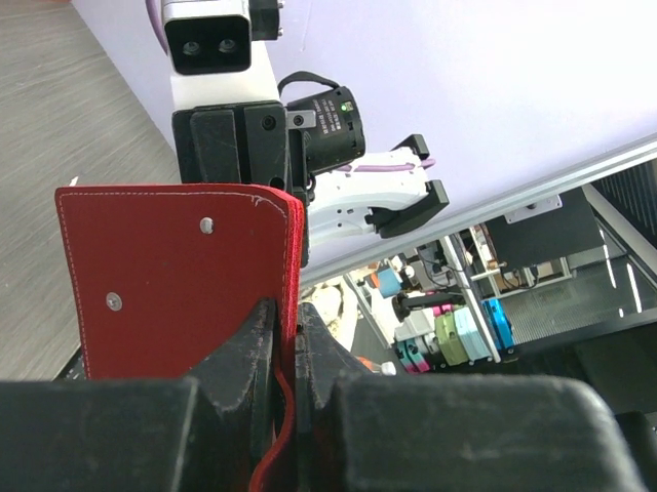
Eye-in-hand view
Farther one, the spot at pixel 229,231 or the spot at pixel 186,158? The spot at pixel 186,158.
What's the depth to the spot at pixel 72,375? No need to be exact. 477 mm.
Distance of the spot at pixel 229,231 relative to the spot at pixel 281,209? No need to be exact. 28 mm.
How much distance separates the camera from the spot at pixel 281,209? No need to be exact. 133 mm.
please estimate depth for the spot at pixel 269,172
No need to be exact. 230 mm.
